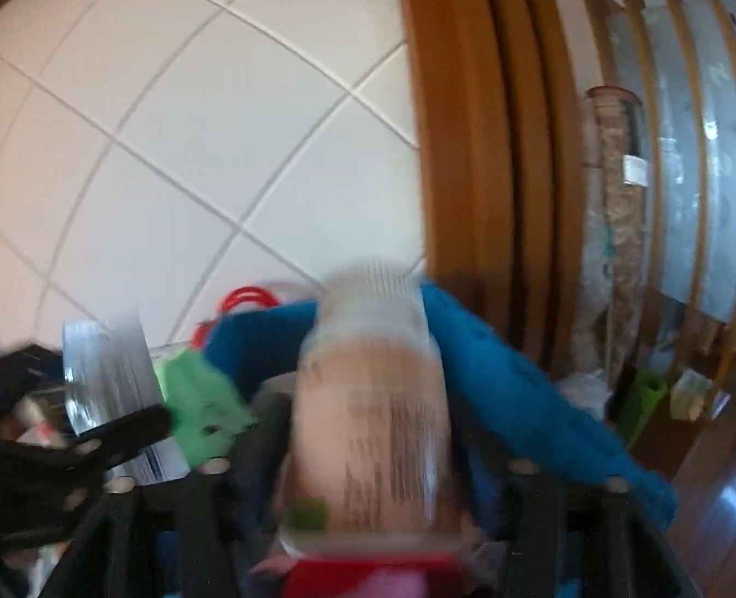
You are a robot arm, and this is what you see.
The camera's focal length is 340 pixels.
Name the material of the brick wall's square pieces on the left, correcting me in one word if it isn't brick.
Tile

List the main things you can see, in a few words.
Bottle, bin, gripper, tiled wall, wooden slats, rolled-up material

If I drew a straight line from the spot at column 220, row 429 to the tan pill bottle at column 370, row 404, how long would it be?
Approximately 0.31 meters

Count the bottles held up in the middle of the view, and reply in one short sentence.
There is one bottle held up in the middle.

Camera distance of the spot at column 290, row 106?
Approximately 0.67 meters

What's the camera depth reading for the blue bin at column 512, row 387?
Approximately 0.34 meters

